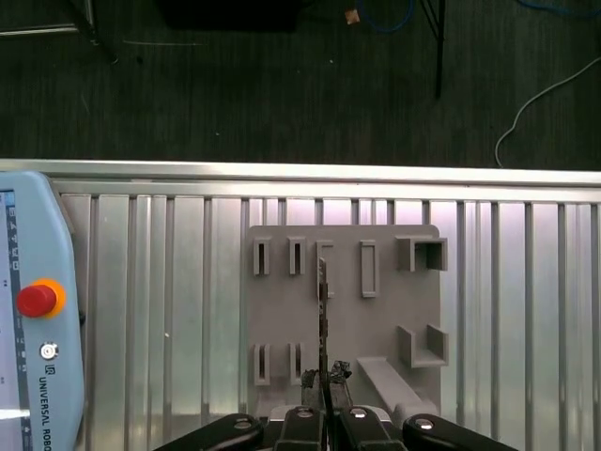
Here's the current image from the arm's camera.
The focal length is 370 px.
Between the round red button seen at <38, 301> and the spot at <83, 92>, the one lying at greater depth is the spot at <83, 92>.
Of the spot at <209, 380> and the spot at <233, 133>, the one sitting further away is the spot at <233, 133>.
Measured from the camera, the spot at <39, 52> is 117.2 centimeters away.
The direct distance between the spot at <39, 52> and the round red button seen at <38, 301> works out to 121.0 centimeters.
Checking the spot at <377, 270> against the spot at <94, 86>, the farther from the camera turns out to be the spot at <94, 86>.
The direct distance between the spot at <83, 92> and the spot at <233, 133> works out to 49.8 centimeters.
In camera coordinates, the spot at <496, 227> has a depth of 41.5 centimeters.
Taking depth into account, the spot at <209, 380> and the spot at <94, 86> are 114.6 centimeters apart.
